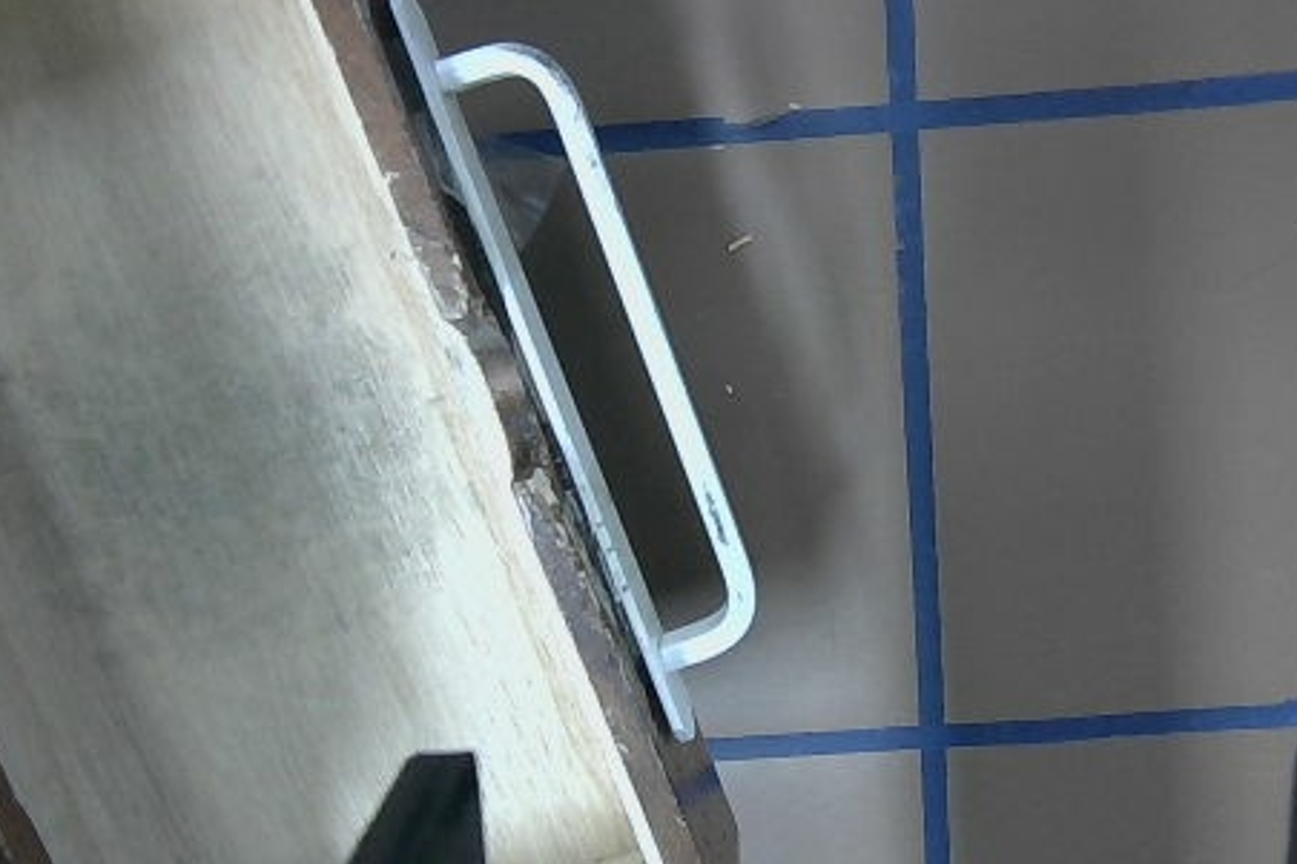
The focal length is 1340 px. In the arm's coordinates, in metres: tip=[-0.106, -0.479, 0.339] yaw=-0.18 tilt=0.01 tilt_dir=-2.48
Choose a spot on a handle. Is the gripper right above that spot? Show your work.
Handle: pixel (451, 76)
Where the gripper would land: (846, 358)
Error right in the picture ≈ -0.093 m
Error up in the picture ≈ 0.092 m
Picture right, in the arm's axes = (cos(yaw), sin(yaw)) = (cos(-0.18), sin(-0.18)) = (0.984, -0.179)
Picture up, in the arm's axes = (-sin(yaw), cos(yaw)) = (0.179, 0.984)
Move = error right * picture right + error up * picture up = -0.093 * (0.984, -0.179) + 0.092 * (0.179, 0.984) = (-0.075, 0.107) m
Target = tip + move = (-0.106, -0.479) + (-0.075, 0.107) = (-0.181, -0.372) m
Length of the move = sqrt((-0.075)^2 + 0.107^2) = 0.131 m
Lined up (within 0.02 m)? 0.131 >= 0.02, so no
